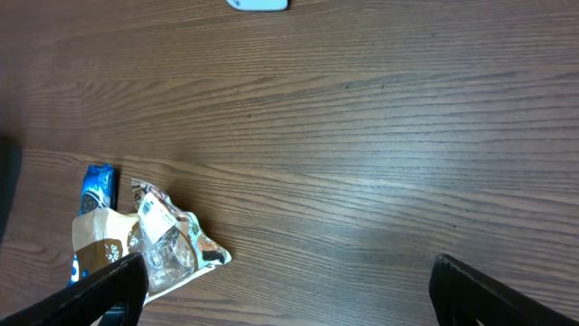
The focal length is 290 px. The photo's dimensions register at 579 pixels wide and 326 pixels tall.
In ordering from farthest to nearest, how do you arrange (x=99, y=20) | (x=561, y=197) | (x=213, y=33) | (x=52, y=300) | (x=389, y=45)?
(x=99, y=20) → (x=213, y=33) → (x=389, y=45) → (x=561, y=197) → (x=52, y=300)

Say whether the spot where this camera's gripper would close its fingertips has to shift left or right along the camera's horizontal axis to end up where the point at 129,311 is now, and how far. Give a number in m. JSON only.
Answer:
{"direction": "left", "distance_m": 0.046}

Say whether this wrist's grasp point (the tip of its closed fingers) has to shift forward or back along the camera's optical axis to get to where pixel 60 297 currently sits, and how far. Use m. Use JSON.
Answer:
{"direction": "back", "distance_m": 0.030}

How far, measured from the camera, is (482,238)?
0.279 m

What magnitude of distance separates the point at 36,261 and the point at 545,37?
760mm

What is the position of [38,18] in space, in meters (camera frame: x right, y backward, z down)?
(-0.489, -0.573, -0.281)

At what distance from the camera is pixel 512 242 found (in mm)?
271

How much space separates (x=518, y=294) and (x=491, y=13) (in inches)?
13.26

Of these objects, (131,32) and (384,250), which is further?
(131,32)

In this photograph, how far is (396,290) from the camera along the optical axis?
299 millimetres

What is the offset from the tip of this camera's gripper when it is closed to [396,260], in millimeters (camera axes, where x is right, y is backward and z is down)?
(114, -208, 67)

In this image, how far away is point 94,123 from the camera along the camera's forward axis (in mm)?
482

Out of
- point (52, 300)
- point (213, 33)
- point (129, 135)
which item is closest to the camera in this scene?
point (52, 300)

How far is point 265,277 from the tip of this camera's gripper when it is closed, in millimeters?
276

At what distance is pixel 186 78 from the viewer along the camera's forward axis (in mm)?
426

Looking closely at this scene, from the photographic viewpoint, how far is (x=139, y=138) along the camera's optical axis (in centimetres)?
44.3

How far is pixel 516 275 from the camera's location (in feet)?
0.875

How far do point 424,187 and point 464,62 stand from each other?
0.137 meters

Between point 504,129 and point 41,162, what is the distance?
69.1 centimetres

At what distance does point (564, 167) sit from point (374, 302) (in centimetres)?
21.9

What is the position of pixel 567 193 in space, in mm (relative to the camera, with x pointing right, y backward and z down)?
(252, -261, 29)

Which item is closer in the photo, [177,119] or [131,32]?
[177,119]

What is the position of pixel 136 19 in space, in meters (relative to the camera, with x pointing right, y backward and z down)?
(-0.248, -0.478, -0.233)

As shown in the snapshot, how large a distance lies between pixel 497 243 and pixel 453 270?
0.250 metres

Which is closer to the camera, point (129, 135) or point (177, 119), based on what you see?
point (177, 119)

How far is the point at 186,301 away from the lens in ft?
1.253

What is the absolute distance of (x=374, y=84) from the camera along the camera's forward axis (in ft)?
1.091
